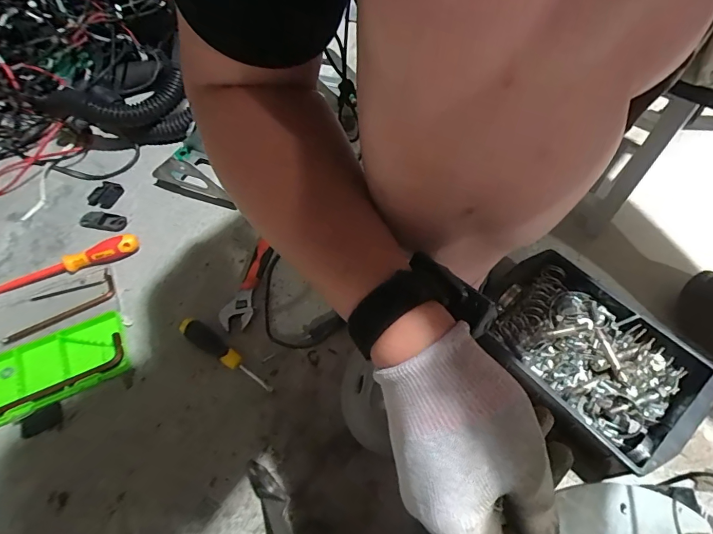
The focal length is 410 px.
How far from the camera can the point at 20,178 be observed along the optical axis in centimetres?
73.2

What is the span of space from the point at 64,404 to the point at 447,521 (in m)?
0.54

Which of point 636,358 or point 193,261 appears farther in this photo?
point 193,261

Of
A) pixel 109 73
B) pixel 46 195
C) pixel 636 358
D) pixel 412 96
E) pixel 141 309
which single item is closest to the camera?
pixel 412 96

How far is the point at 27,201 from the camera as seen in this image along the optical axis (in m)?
0.70

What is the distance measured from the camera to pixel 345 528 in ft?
1.52

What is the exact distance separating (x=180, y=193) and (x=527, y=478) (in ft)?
2.39

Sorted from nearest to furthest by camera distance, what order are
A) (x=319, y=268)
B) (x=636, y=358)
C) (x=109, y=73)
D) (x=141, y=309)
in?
(x=319, y=268)
(x=636, y=358)
(x=141, y=309)
(x=109, y=73)

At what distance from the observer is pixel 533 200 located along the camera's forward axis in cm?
22.1

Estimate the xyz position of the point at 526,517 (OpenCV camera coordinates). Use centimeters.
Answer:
(8.8, 12.9, 21.2)

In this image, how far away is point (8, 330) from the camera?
0.59 m

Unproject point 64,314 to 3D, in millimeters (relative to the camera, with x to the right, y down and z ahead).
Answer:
(-426, 70, 603)

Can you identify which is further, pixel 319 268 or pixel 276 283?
pixel 276 283

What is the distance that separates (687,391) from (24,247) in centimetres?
95.9

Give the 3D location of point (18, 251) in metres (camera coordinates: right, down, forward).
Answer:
(-0.546, -0.025, 0.666)

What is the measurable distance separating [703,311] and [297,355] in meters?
0.55

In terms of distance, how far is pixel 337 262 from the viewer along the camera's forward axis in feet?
0.78

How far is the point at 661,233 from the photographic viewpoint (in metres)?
0.67

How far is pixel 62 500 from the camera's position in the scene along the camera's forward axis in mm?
475

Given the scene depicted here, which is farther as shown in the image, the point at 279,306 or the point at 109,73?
the point at 109,73

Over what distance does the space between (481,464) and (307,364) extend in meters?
0.40

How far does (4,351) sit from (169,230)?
278 mm

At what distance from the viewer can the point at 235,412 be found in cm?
52.9
